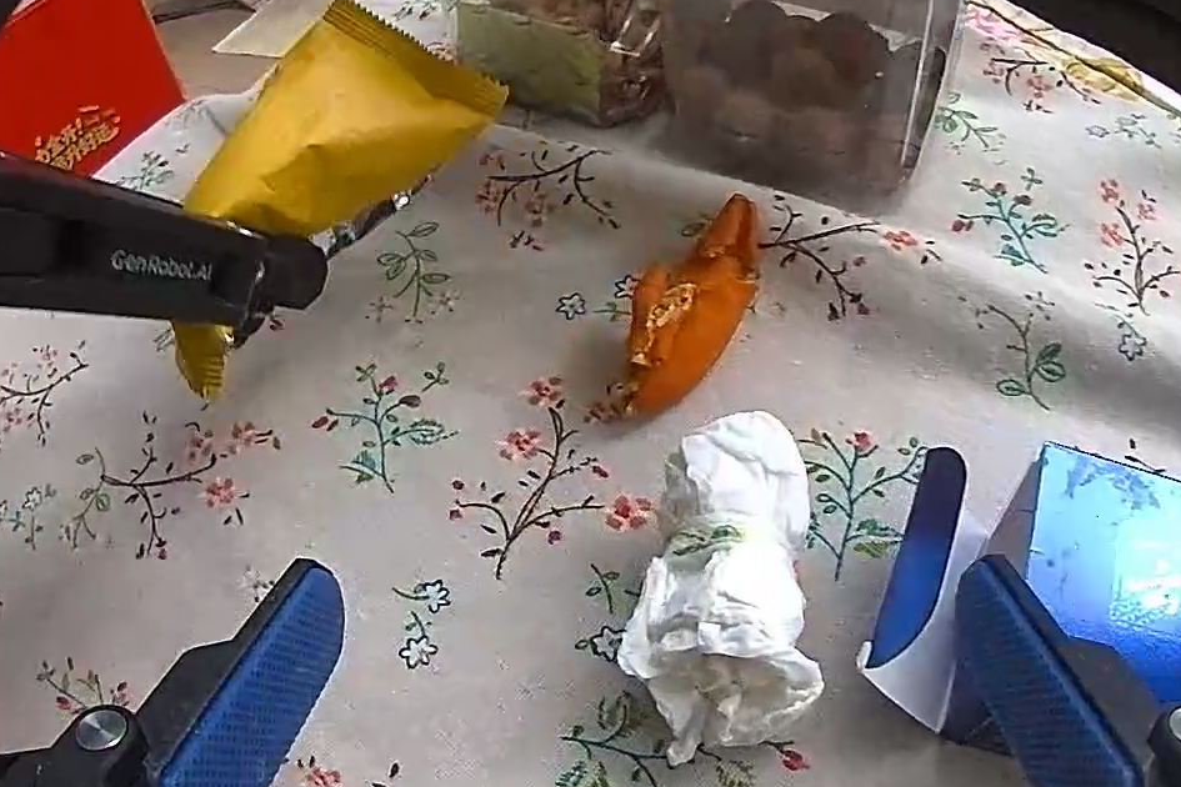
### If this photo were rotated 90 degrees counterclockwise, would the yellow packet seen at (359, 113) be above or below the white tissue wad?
below

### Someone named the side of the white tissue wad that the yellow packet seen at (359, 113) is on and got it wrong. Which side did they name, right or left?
right

